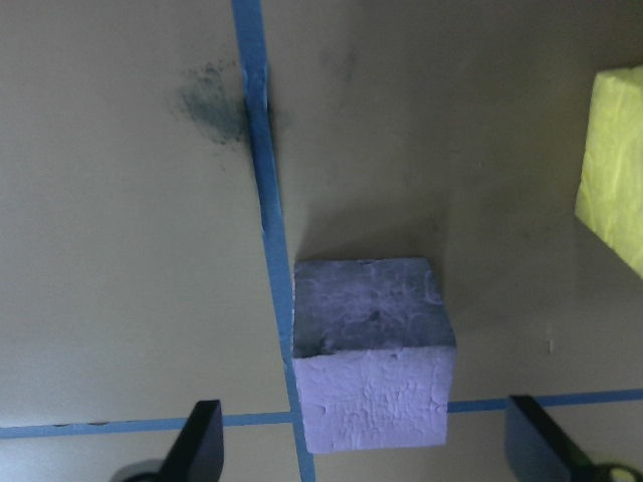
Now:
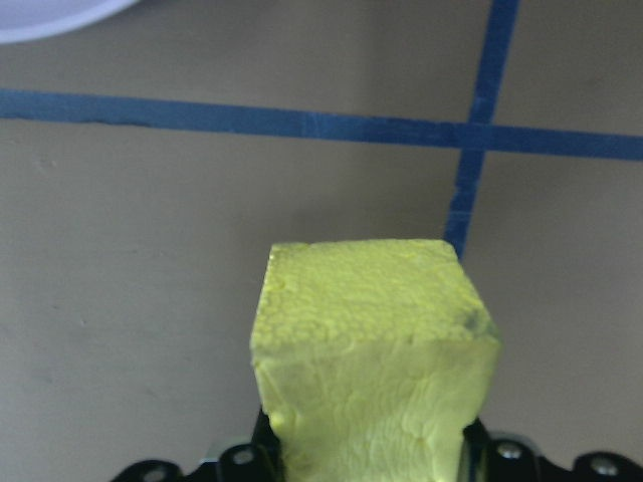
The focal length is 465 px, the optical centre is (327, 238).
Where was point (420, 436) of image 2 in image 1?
moved
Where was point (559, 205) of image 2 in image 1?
out of view
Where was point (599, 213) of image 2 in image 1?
out of view
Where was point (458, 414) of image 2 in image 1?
moved
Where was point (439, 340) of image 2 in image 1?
moved
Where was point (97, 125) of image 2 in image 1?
out of view
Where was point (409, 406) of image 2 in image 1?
moved
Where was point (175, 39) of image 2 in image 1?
out of view
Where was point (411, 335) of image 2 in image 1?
moved
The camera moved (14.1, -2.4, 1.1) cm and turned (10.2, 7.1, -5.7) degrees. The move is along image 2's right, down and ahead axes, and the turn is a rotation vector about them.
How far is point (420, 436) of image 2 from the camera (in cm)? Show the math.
In image 1: it moved, so can't triangulate
Depth ≈ 12.4 cm
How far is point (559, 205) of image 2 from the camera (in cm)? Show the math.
In image 1: out of view, so can't triangulate
Depth ≈ 19.3 cm
